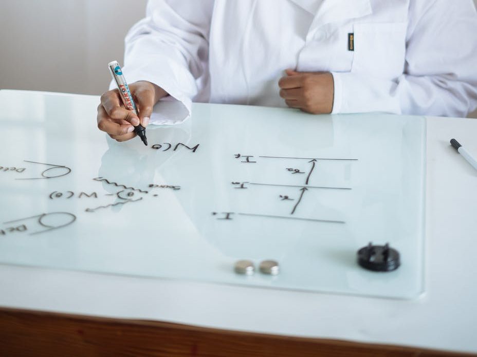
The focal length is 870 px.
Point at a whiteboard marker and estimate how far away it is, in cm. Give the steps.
Position in the image: (127, 96)
Edges: (111, 61), (146, 145)
Size in pixels = sqrt((146 - 111)**2 + (145 - 61)**2) = 91 px
Physical size ~ 13.0 cm
Depth = focal length * physical size / size in pixels = 870 * 13.0 / 91 = 124.3 cm
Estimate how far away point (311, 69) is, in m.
1.46
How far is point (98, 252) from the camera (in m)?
0.98
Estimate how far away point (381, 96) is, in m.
1.41
